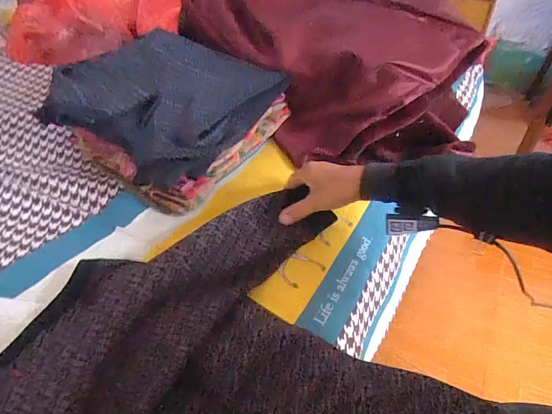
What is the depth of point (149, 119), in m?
0.623
